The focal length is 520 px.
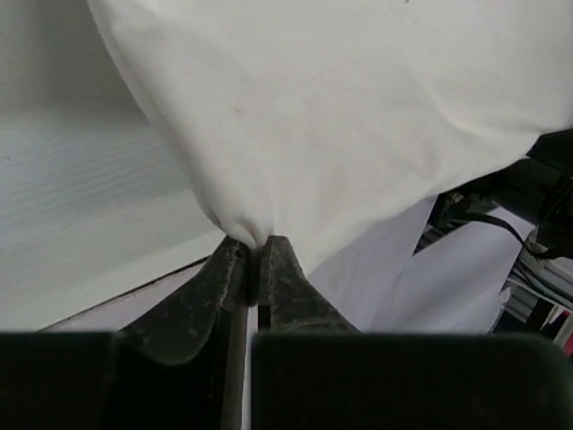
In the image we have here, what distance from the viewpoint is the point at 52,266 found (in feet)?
0.708

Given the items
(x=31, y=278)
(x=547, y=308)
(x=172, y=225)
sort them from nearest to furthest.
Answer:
(x=31, y=278), (x=172, y=225), (x=547, y=308)

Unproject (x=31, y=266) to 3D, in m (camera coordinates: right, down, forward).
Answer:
(-0.103, 0.021, 0.208)

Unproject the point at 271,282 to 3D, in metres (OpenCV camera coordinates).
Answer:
(-0.003, 0.013, 0.105)

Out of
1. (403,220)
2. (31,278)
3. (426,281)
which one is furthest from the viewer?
(426,281)

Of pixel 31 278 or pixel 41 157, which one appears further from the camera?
pixel 31 278

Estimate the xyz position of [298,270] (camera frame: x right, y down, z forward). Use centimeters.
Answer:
(0.3, 1.2, 11.3)

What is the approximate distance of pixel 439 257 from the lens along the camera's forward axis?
0.567 metres

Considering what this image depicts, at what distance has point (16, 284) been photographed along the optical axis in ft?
0.683

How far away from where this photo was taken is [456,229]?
0.559 meters

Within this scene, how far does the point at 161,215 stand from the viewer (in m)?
0.244

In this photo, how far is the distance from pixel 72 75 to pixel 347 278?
0.294 meters

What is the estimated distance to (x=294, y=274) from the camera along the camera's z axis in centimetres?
10.9

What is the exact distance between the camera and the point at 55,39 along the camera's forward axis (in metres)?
0.167

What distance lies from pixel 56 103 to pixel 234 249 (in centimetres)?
9.8

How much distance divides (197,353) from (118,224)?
0.174 m

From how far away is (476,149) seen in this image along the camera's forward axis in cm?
25.3

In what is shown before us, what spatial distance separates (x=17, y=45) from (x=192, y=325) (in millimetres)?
126

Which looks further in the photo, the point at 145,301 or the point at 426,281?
the point at 426,281

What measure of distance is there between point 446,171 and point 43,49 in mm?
174

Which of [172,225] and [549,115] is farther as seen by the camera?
[549,115]

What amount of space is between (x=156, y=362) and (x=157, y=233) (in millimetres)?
212

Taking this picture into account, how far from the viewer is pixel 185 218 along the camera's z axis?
256 mm
